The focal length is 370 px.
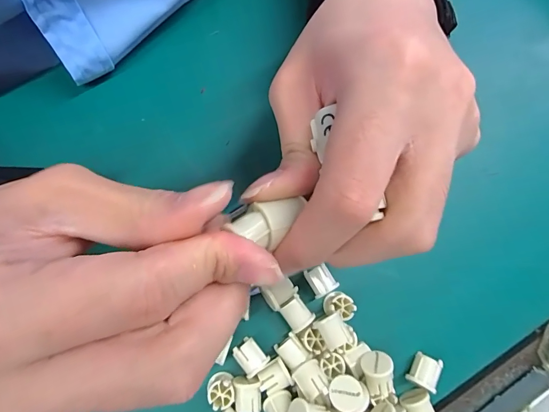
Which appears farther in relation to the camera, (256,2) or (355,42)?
(256,2)

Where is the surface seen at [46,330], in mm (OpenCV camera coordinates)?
(-55, 30, 87)

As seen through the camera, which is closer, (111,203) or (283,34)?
(111,203)

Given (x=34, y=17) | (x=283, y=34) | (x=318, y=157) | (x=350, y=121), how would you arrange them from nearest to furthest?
(x=350, y=121) → (x=318, y=157) → (x=34, y=17) → (x=283, y=34)

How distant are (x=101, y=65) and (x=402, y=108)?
196mm

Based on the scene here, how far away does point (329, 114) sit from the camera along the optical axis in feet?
0.424

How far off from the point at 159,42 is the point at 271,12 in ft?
0.273

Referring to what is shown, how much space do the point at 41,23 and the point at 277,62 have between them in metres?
0.144

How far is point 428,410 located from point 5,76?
326mm

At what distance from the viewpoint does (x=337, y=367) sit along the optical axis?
0.208 meters

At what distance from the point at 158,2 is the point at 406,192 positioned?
20.0cm

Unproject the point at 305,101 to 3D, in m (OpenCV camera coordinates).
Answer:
(0.012, -0.041, 0.143)

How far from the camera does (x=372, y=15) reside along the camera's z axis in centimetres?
12.1

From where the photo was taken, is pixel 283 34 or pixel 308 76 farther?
pixel 283 34

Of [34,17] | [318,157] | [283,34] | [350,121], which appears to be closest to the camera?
[350,121]

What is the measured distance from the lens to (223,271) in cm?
11.3

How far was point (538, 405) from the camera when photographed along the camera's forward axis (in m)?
0.205

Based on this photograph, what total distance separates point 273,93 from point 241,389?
15.5 centimetres

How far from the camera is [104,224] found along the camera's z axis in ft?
0.373

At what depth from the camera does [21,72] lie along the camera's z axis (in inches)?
9.14

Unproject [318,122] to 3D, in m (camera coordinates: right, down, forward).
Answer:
(0.016, -0.031, 0.134)

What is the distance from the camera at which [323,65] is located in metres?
0.131

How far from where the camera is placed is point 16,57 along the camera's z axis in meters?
0.218
